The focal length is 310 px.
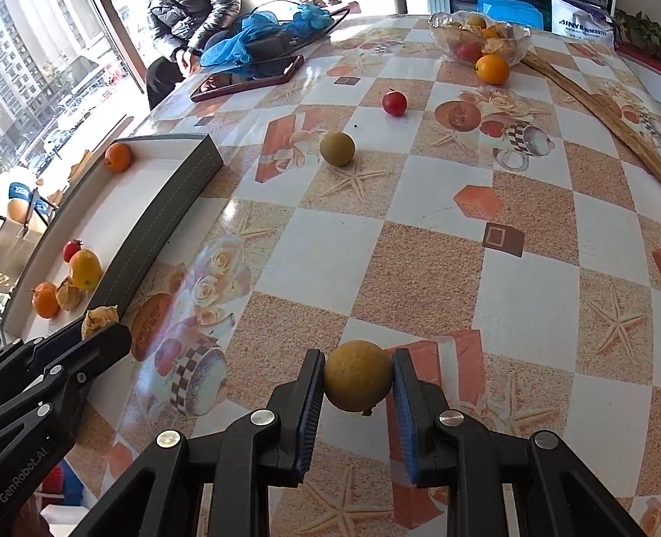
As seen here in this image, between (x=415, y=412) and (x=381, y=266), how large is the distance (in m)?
0.110

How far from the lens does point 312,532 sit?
11.3cm

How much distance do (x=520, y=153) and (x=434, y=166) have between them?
0.073 m

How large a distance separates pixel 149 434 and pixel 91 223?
0.863 ft

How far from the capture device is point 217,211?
0.235m

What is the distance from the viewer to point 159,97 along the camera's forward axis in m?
1.155

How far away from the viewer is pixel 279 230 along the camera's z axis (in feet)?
0.683

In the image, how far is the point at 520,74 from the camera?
0.851 feet

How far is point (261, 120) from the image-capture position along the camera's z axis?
29.1cm

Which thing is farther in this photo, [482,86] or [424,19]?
[424,19]

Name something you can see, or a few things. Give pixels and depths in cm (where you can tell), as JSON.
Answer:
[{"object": "long wooden stick", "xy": [660, 174]}, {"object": "glass fruit bowl", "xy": [480, 39]}, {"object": "round yellow-brown fruit", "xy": [357, 374], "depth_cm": 10.0}, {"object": "orange", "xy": [492, 68], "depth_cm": 23.5}, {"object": "red fruit", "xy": [394, 103], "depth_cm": 23.6}, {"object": "brown round fruit", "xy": [337, 147], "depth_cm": 21.1}]

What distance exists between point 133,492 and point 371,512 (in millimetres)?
113

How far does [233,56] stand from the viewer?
0.382 m

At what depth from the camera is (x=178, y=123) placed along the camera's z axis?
354 mm

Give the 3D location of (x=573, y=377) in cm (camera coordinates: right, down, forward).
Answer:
(12.3, 5.6, 11.8)

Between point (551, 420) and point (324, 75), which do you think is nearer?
point (551, 420)

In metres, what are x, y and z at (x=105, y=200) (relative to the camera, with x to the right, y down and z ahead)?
(-0.274, -0.082, 0.301)

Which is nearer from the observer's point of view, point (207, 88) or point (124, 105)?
point (207, 88)
